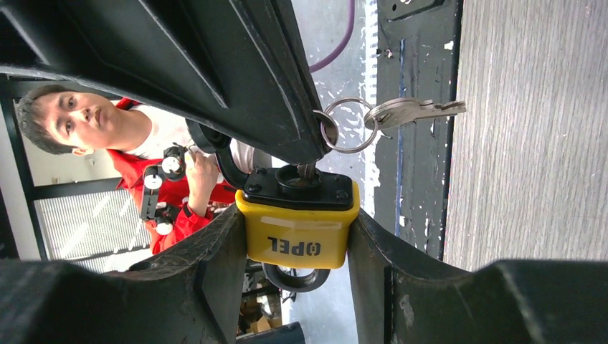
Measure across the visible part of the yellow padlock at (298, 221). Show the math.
True size ≈ 4.2 cm
Endpoints: (245, 221), (352, 221)
Apparent size = 352 − 245 = 107 px
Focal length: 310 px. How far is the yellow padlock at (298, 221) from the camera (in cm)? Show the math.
Depth = focal length × true size ÷ apparent size = 310 × 4.2 ÷ 107 = 12.2 cm
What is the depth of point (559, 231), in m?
0.191
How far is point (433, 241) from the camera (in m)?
0.297
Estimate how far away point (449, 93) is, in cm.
25.8
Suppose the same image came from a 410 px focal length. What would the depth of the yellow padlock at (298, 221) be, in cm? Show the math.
Depth = focal length × true size ÷ apparent size = 410 × 4.2 ÷ 107 = 16.1 cm
